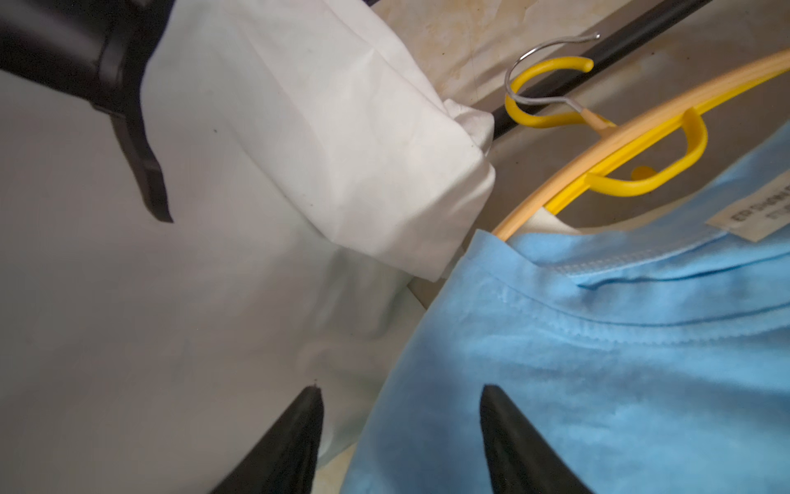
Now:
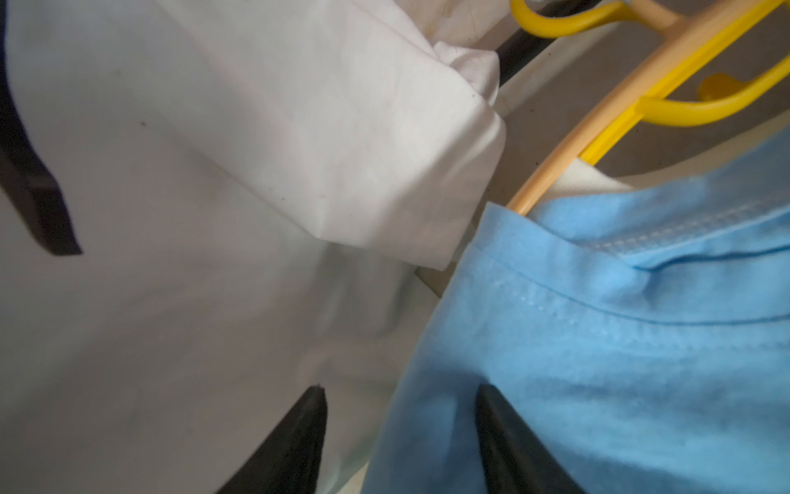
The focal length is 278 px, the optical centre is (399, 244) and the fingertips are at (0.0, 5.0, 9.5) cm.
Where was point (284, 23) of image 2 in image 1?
[334, 71]
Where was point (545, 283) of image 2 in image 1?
[515, 287]
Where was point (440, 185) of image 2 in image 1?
[446, 214]
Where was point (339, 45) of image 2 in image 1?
[373, 93]
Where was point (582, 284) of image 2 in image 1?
[540, 290]
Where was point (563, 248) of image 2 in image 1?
[528, 266]
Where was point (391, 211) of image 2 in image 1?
[401, 229]
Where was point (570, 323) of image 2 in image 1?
[532, 317]
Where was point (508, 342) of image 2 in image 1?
[486, 329]
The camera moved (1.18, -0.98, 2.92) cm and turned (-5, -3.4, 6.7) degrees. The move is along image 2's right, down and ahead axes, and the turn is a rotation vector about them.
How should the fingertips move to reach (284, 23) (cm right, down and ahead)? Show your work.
Same point in image 1: (334, 71)
Lens distortion: small
Without the rotation = (334, 71) rotated by (5, 3.4, -6.7) degrees = (326, 47)
Disparity in x = 326 - 284 = 42 px
Pixels from centre = 326 - 399 = -73 px
Depth = (focal length * move right - pixels from centre * move ahead) / disparity = (278 * 1.18 - (-73) * 2.92) / 42 = (328.04 - (-213.16)) / 42 = 541.2 / 42 = 12.9 cm
Right of the camera ~ -5.3 cm
Down from the camera ~ -9.6 cm
From the fingertips = (right, down, depth) - fingertips = (-5.3, -9.6, 12.9) - (0.0, 5.0, 9.5) = (-5.3, -14.6, 3.4) cm
Would closing now pinch that exact spot? no
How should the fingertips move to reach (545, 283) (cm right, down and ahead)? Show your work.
Same point in image 1: (515, 287)
Lens distortion: small
Without the rotation = (515, 287) rotated by (5, 3.4, -6.7) degrees = (537, 248)
Disparity in y = 248 - 283 = -35 px
Pixels from centre = 248 - 244 = 4 px
Depth = (focal length * move down - pixels from centre * move ahead) / disparity = (278 * (-0.98) - 4 * 2.92) / (-35) = (-272.44 - 11.68) / (-35) = -284.12 / (-35) = 8.1 cm
Right of the camera = (x - centre x) * depth / focal length = (545 - 399) * 8.1 / 278 = 4.3 cm
Down from the camera = (y - centre y) * depth / focal length = (283 - 244) * 8.1 / 278 = 1.1 cm
From the fingertips = (right, down, depth) - fingertips = (4.3, 1.1, 8.1) - (0.0, 5.0, 9.5) = (4.3, -3.9, -1.4) cm
Would closing now pinch that exact spot? no
